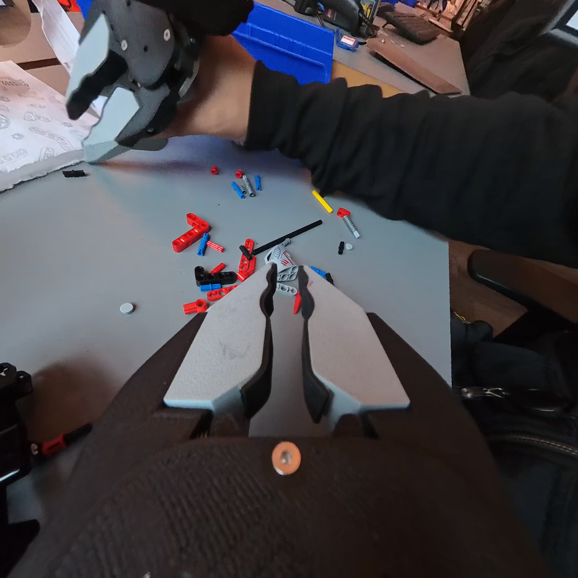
Depth reading at the black L-shaped beam at (x=214, y=276)? Use inches.
7.7
The black sleeve at (x=406, y=150) is how far from the camera? Use inches.
9.1
Which of the white paper bag at (x=28, y=131) and the grey table at (x=78, y=250) is at the front, depth-wise?
grey table
How far is the red L-shaped beam at (x=191, y=233) from where the picture was taken? Use inches.
8.4
Find the difference in distance from the camera, the long black axle at (x=289, y=235) versus pixel (x=268, y=278). Use inches.
5.1
I want to know how far the yellow axle at (x=322, y=201) is from the camera. Use inches.
11.4
How far is pixel (x=387, y=91) beyond pixel (x=148, y=208) as seen from the camera? Use inches.
7.7
Is pixel (x=229, y=85) more distant from the camera than 4in?
yep
